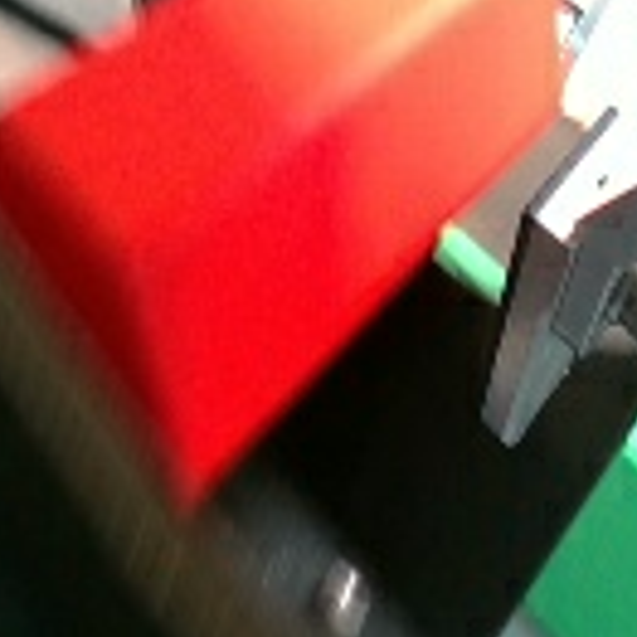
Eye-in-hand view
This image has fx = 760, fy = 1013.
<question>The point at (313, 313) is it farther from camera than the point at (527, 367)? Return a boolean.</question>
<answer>False</answer>
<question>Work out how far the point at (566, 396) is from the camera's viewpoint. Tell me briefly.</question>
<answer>Around 0.142 m.</answer>
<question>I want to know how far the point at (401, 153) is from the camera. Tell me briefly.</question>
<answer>Roughly 0.116 m from the viewpoint.</answer>
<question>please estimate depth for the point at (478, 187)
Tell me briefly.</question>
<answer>Roughly 0.134 m.</answer>
